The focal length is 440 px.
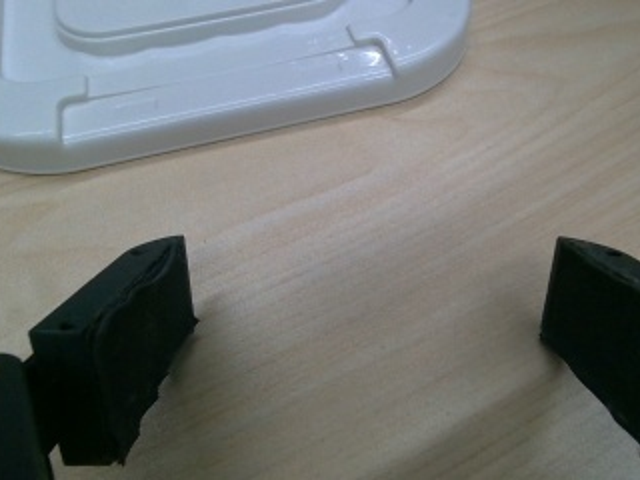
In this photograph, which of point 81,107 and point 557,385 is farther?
point 81,107

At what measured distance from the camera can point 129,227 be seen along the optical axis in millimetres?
116

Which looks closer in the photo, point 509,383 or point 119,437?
point 119,437

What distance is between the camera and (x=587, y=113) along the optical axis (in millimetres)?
132

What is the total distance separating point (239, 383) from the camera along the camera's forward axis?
0.318 ft

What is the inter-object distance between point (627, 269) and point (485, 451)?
0.046m

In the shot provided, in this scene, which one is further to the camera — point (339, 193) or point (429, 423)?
point (339, 193)

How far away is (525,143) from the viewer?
127mm

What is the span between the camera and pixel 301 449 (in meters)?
0.090

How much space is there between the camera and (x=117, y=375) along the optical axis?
0.210 ft

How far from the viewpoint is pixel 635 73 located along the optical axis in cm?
13.9

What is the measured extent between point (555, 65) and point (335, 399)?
129mm

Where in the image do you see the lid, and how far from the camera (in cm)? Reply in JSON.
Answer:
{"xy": [209, 91], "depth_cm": 12.5}

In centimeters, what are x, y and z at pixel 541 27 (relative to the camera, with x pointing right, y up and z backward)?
(7.8, 7.6, -15.1)

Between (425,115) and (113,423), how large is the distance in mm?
113

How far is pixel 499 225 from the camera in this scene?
0.374 feet

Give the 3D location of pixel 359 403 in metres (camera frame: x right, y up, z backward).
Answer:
(0.009, -0.035, -0.094)
